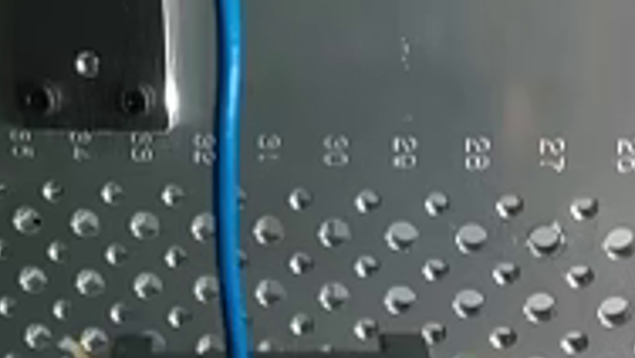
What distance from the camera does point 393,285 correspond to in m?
0.304

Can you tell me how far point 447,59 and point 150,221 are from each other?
0.104 metres

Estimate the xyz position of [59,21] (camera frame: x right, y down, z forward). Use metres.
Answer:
(-0.076, -0.046, 0.301)

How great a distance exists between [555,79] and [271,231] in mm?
93

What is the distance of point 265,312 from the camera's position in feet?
1.028

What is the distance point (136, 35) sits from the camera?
297mm

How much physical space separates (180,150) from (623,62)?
12.6 centimetres

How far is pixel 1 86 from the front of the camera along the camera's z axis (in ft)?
1.024

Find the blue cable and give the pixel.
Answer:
[231, 89]

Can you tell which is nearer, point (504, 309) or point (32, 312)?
point (504, 309)

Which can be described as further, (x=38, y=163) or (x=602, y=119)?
(x=38, y=163)

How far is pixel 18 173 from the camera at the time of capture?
31.8 cm

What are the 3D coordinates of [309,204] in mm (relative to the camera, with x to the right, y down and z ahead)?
(-3, 8, 305)

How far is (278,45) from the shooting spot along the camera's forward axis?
29.4 cm

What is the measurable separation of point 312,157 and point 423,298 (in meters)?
0.054

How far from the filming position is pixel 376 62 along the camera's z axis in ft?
0.954

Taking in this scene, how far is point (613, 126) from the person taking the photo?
0.283 metres
